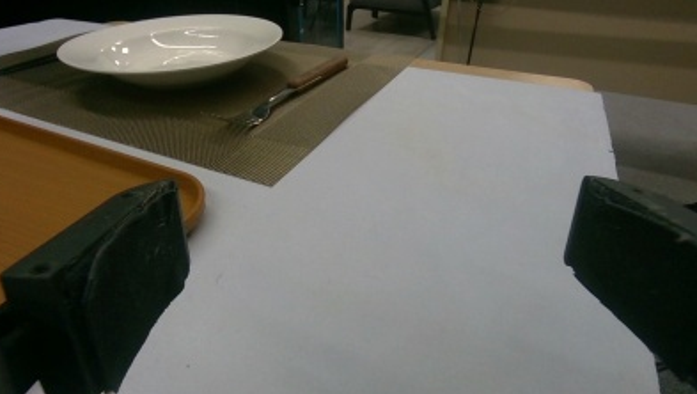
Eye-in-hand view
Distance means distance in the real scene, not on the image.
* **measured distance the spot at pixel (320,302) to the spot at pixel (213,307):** 4.6 centimetres
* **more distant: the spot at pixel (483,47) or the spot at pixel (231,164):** the spot at pixel (483,47)
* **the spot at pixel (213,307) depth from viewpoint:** 16.5 centimetres
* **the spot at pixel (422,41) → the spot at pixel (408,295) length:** 328.4 centimetres
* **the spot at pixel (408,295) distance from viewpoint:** 16.9 centimetres
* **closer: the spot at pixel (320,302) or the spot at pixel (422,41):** the spot at pixel (320,302)
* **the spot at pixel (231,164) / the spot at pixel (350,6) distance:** 327.4 centimetres
